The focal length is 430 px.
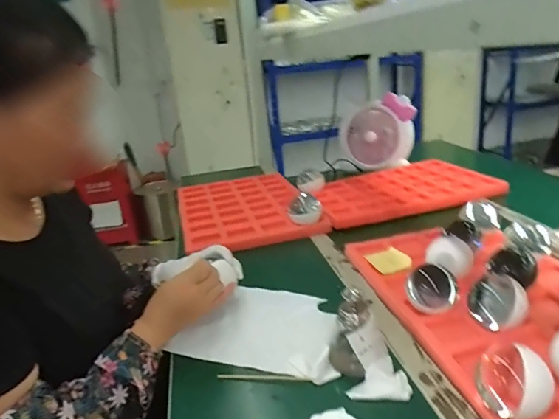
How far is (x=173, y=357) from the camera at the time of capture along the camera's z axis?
0.615 metres

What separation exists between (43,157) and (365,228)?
659 millimetres

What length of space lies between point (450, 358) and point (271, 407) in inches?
9.64

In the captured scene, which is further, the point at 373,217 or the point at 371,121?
the point at 371,121

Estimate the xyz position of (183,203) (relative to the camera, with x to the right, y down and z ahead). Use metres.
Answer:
(-0.272, -0.018, 1.238)

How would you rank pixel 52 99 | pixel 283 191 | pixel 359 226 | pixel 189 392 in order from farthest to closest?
1. pixel 283 191
2. pixel 359 226
3. pixel 189 392
4. pixel 52 99

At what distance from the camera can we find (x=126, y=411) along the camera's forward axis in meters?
0.593

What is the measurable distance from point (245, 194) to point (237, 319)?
591 millimetres

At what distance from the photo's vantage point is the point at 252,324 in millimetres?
697

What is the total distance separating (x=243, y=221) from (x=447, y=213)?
19.78 inches

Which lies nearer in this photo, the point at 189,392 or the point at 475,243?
the point at 189,392

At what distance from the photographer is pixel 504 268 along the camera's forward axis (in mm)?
650

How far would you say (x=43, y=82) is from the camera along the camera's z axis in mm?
461

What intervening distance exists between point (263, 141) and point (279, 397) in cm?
123.0

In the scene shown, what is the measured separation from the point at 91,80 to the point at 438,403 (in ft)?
1.870

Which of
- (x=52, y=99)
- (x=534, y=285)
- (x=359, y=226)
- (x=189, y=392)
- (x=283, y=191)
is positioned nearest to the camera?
(x=52, y=99)

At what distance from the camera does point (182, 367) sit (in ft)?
1.929

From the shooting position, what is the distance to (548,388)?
0.429 m

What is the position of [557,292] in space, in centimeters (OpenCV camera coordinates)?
(44.4, 13.3, 65.5)

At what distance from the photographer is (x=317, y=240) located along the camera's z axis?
952 mm

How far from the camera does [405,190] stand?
1.147 meters

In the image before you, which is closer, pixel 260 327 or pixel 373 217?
pixel 260 327

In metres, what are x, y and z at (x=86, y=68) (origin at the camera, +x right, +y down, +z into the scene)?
(-0.223, -0.163, 0.509)
